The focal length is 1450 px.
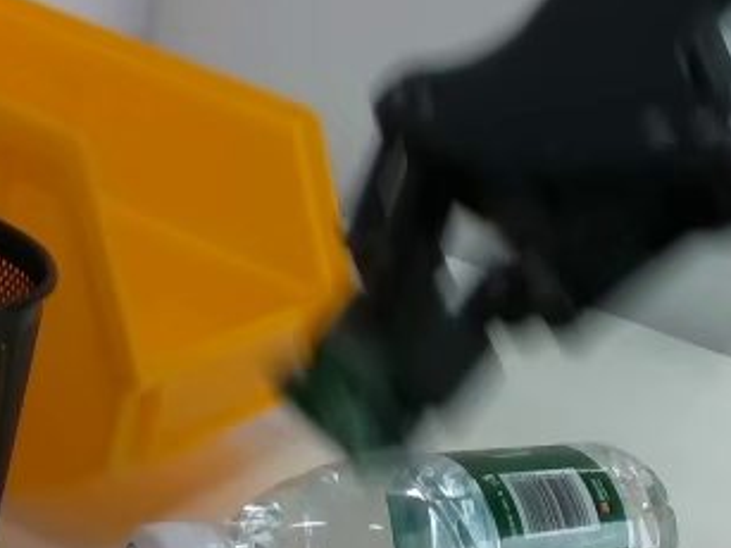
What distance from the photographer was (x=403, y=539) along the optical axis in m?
0.39

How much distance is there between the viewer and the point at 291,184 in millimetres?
517

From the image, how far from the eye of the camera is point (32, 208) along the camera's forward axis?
41.2cm

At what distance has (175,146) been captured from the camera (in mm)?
535

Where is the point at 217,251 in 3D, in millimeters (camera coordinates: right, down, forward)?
(-54, -8, 532)

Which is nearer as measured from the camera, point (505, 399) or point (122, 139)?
point (122, 139)

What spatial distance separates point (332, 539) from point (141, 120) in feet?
0.70

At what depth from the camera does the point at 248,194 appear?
1.722 ft

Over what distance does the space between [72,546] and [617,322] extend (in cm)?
44.1

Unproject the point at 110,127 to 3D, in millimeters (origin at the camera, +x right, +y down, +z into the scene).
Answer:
(-94, -54, 545)

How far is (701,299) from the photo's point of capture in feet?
2.74

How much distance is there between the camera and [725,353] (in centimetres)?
84.0

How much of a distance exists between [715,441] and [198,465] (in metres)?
0.28

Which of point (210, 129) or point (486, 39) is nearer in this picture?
point (210, 129)

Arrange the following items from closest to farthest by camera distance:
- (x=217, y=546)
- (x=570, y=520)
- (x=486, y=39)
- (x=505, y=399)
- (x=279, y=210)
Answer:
(x=217, y=546) < (x=570, y=520) < (x=279, y=210) < (x=505, y=399) < (x=486, y=39)

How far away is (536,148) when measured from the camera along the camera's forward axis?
1.079ft

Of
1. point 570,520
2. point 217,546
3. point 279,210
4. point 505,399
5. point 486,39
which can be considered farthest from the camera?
point 486,39

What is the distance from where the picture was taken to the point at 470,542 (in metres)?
0.40

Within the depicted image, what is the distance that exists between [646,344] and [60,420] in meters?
0.43

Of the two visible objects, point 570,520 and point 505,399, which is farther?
point 505,399

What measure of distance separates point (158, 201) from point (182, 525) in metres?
0.20

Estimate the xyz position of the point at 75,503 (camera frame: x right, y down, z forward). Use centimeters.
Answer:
(-9.1, 7.2, 45.6)

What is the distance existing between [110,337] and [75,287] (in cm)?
1.7
